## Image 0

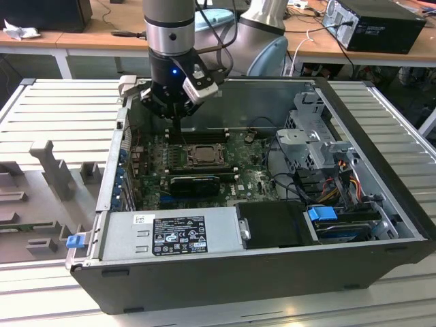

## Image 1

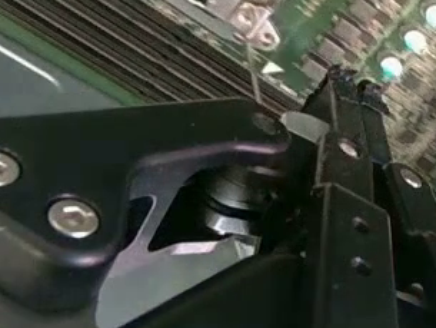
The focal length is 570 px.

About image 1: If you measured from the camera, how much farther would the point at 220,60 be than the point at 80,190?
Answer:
Around 15.6 cm.
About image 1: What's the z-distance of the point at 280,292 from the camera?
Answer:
Around 8.0 cm.
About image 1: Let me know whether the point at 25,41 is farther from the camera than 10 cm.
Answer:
Yes.
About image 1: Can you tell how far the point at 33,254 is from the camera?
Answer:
Around 6.8 cm.
